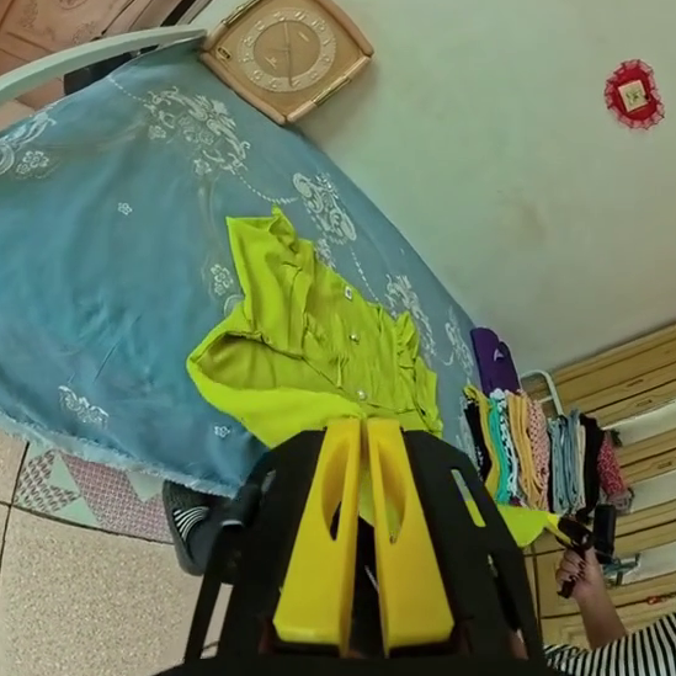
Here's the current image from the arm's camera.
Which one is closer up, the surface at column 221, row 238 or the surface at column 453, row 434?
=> The surface at column 221, row 238
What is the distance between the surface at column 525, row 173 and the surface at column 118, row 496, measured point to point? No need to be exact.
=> 1674 mm
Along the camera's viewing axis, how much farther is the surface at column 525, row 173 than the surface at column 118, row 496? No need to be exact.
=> 451 mm
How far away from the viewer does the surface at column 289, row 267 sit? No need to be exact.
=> 653 mm
